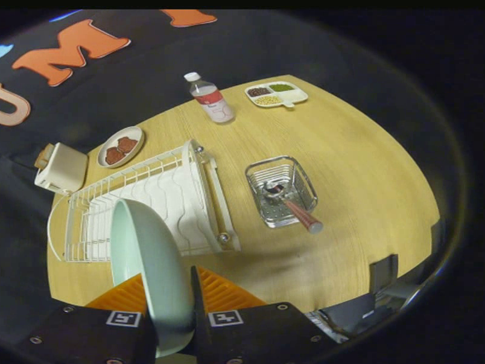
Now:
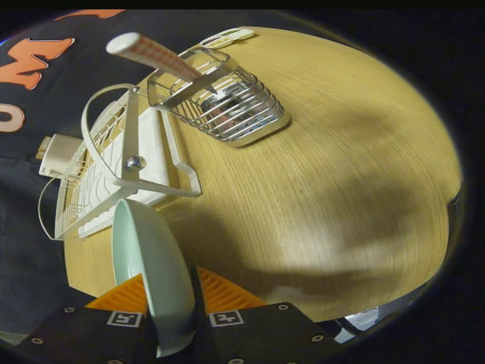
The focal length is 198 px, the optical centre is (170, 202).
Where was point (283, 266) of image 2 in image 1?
[285, 300]
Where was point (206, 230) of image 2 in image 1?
[240, 278]
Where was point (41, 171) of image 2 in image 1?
[39, 182]
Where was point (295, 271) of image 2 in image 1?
[291, 302]
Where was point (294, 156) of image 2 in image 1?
[303, 245]
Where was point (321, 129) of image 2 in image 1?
[322, 232]
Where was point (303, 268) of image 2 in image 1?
[295, 300]
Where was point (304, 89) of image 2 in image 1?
[322, 203]
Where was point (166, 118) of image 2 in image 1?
[215, 187]
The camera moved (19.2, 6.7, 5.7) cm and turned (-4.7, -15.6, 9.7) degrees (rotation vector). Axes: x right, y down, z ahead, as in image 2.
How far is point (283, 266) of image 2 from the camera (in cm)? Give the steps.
In image 1: (285, 300)
Lens distortion: too large to triangulate
Estimated depth ≈ 15.3 cm
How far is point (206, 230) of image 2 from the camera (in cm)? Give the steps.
In image 1: (240, 278)
Lens distortion: too large to triangulate
Estimated depth ≈ 22.6 cm
